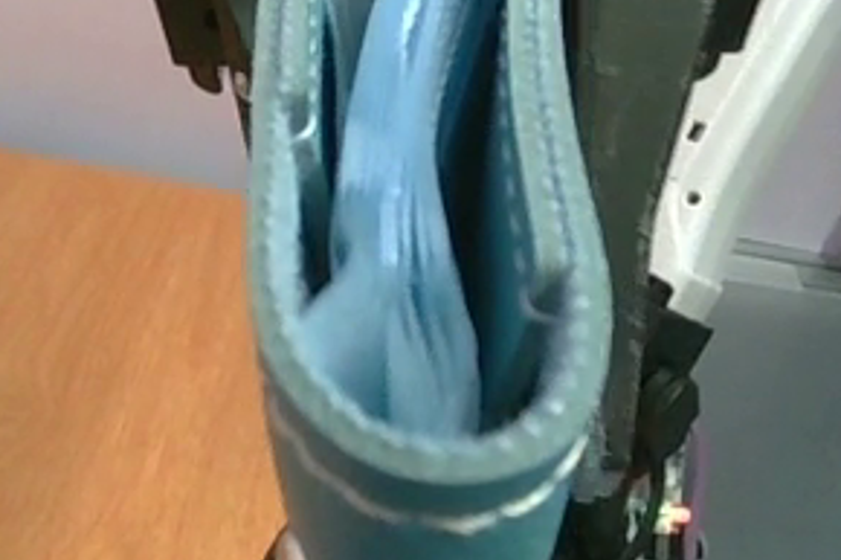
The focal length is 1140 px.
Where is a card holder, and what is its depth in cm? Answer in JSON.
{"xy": [424, 465], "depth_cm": 4.5}
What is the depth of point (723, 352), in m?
0.692
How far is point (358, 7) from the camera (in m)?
0.080
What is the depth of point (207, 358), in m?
0.610
